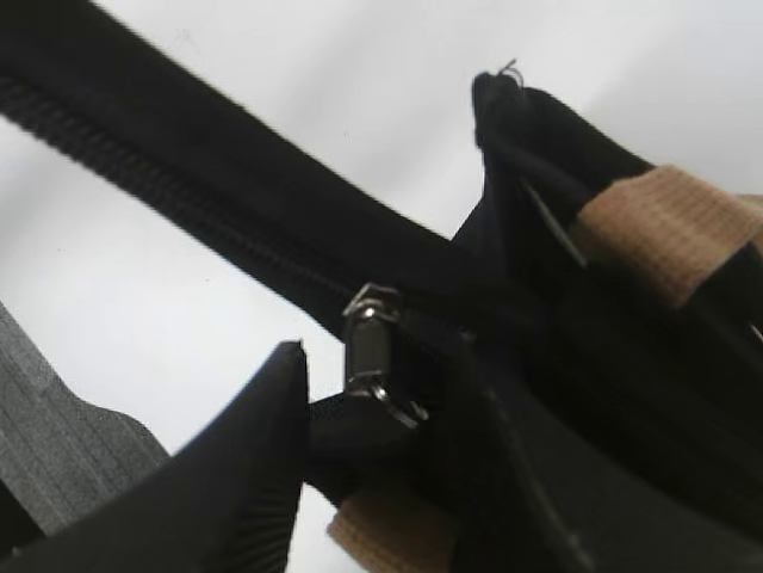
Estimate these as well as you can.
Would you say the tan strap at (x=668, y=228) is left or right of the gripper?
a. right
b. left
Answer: a.
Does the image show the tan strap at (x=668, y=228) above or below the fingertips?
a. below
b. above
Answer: b.
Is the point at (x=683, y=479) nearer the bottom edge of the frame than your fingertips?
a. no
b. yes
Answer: b.
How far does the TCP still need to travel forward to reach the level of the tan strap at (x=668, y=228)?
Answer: 1.7 centimeters
